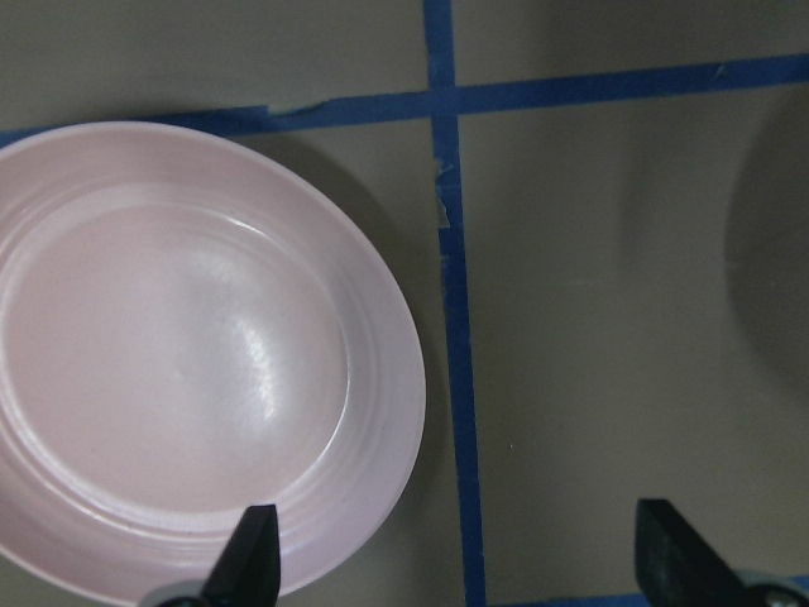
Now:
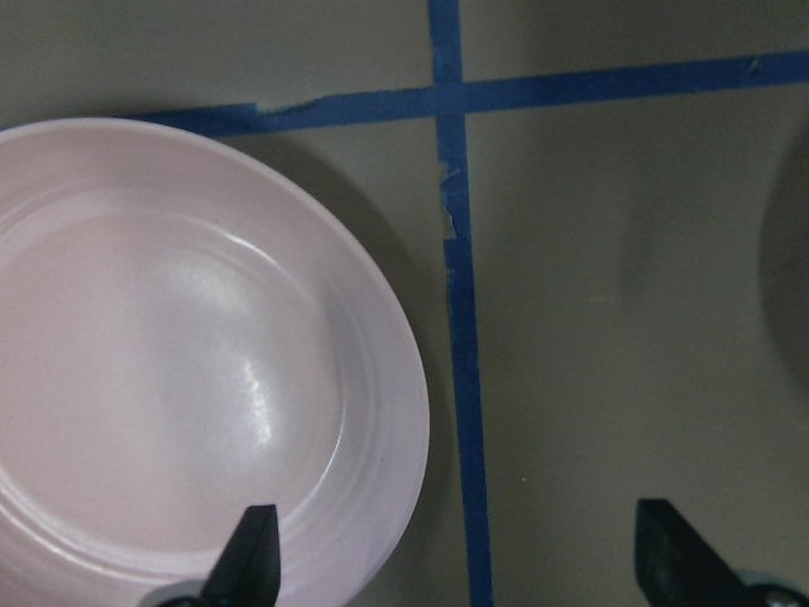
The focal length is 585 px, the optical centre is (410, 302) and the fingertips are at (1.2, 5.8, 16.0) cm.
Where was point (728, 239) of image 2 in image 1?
[698, 228]
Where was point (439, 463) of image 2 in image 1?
[434, 429]
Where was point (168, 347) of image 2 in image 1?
[188, 325]
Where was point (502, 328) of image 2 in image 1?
[492, 308]
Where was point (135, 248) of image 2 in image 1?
[158, 236]
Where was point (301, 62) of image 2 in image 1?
[308, 69]
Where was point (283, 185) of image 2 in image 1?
[294, 180]
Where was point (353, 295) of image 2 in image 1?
[356, 279]
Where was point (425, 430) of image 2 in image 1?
[421, 400]
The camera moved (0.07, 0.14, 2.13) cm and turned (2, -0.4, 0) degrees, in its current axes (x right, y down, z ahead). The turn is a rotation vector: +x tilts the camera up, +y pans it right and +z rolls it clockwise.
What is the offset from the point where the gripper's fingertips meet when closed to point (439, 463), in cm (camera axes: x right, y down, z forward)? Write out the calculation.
Match in image 1: (434, 429)
Lens distortion: small, but the shift is too small to rely on once the turn is undone
Estimated depth: about 22.1 cm
Right of the camera = (x - centre x) * depth / focal length = (439 - 410) * 22.1 / 585 = 1.1 cm
Down from the camera = (y - centre y) * depth / focal length = (463 - 302) * 22.1 / 585 = 6.1 cm
From the fingertips = (right, down, depth) - fingertips = (1.1, 6.1, 22.1) - (1.2, 5.8, 16.0) = (-0.1, 0.3, 6.1) cm
If I closed now, would that point be between the fingertips? no
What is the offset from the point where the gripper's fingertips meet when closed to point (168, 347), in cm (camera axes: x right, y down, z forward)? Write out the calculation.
Match in image 1: (188, 325)
Lens distortion: small
Without the rotation = (188, 325) rotated by (-2, 0.4, 0) degrees = (192, 345)
Disparity in x = 192 - 168 = 24 px
Pixels from centre = 192 - 410 = -218 px
Depth = (focal length * move right - pixels from centre * move ahead) / disparity = (585 * 0.07 - (-218) * 2.13) / 24 = (40.95 - (-464.34)) / 24 = 505.29 / 24 = 21.1 cm
Right of the camera = (x - centre x) * depth / focal length = (168 - 410) * 21.1 / 585 = -8.7 cm
Down from the camera = (y - centre y) * depth / focal length = (347 - 302) * 21.1 / 585 = 1.6 cm
From the fingertips = (right, down, depth) - fingertips = (-8.7, 1.6, 21.1) - (1.2, 5.8, 16.0) = (-9.9, -4.2, 5.1) cm
If I closed now, would that point be between the fingertips? no
